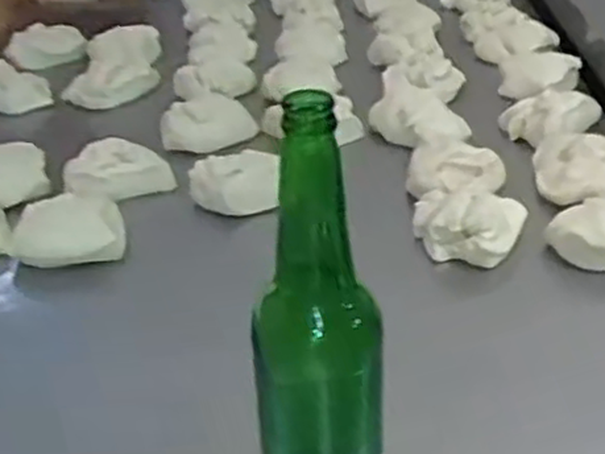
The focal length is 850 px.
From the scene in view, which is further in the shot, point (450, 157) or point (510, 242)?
point (450, 157)

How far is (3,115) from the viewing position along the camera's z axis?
1041 millimetres

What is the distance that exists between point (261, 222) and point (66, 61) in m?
0.456

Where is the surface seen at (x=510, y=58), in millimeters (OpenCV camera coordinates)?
(266, -215, 1080)

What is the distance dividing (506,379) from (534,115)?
13.43 inches

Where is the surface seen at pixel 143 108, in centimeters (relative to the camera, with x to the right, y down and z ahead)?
(-19.4, -14.4, 105.0)

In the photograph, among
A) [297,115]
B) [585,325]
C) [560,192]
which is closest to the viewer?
[297,115]

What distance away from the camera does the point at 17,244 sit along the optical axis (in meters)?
0.764

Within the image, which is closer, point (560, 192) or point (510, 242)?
point (510, 242)

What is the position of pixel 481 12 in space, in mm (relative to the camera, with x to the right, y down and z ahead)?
(251, -300, 1186)

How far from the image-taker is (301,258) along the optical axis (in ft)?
1.506

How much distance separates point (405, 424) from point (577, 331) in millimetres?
175

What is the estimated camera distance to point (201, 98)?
3.219ft

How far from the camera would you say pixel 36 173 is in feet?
2.844

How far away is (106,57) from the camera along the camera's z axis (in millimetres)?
1105

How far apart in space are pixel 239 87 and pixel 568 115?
1.266 feet

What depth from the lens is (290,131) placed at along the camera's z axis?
410mm

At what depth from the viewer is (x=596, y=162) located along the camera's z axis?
83.2cm

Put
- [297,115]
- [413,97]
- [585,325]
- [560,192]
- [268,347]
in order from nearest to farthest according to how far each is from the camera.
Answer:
1. [297,115]
2. [268,347]
3. [585,325]
4. [560,192]
5. [413,97]

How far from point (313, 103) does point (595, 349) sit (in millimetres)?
438

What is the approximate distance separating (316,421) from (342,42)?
30.12 inches

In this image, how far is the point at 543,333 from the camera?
0.744 metres
